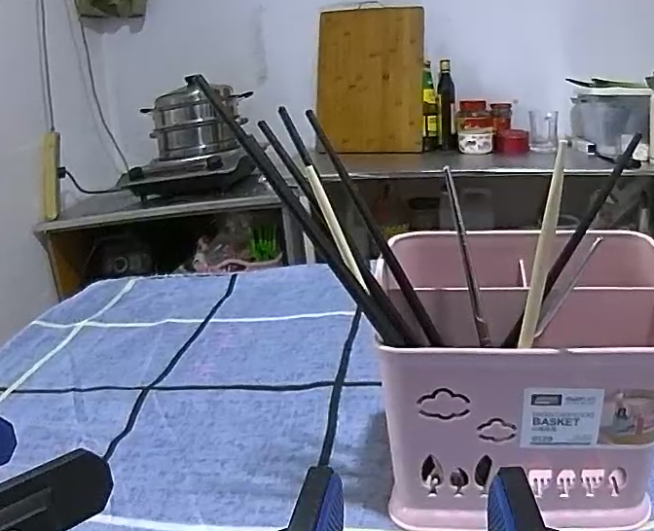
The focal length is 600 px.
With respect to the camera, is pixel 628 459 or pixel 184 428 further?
pixel 184 428

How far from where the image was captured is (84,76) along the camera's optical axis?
169.6cm

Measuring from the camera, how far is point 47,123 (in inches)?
60.30

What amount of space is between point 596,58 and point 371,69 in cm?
67.0

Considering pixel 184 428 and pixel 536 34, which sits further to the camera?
pixel 536 34

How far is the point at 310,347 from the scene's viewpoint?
20.81 inches

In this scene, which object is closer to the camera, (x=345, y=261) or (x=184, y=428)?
(x=345, y=261)

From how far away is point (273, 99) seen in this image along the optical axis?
1808 millimetres

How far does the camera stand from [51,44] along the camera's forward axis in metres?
1.531

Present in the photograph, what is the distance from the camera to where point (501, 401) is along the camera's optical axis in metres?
0.266

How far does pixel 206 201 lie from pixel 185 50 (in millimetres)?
684

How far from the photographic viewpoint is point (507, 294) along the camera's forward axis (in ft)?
0.970

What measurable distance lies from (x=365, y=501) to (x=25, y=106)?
4.966 ft

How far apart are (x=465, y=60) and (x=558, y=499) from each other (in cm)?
160.0

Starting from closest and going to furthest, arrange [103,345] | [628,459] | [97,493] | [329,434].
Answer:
[97,493]
[628,459]
[329,434]
[103,345]

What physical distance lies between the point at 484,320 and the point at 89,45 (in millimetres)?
1825

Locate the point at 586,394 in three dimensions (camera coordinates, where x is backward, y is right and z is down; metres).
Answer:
(-0.253, 0.119, 0.058)

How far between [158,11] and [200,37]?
0.600ft

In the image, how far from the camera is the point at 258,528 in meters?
0.314

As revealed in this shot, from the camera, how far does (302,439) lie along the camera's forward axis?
0.397 meters

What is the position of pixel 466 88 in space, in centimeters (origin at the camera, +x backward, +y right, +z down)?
(-169.4, 39.8, -53.1)

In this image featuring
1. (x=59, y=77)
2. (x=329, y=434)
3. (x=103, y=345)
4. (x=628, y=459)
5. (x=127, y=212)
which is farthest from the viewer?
(x=59, y=77)

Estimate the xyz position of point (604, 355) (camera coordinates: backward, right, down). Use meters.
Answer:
(-0.244, 0.123, 0.038)
